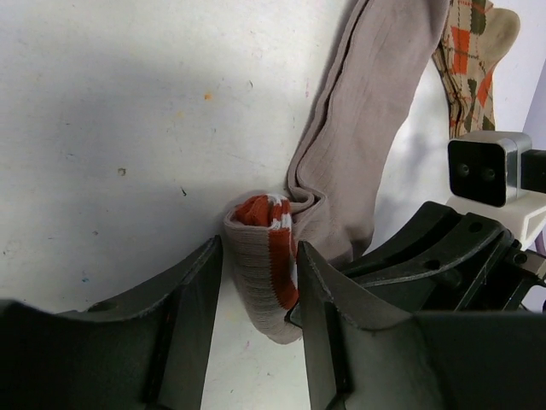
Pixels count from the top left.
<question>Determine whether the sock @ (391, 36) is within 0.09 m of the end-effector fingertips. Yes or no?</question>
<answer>No</answer>
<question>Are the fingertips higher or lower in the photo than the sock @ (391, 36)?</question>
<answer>Lower</answer>
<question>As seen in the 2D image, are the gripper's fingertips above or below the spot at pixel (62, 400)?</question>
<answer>Above</answer>
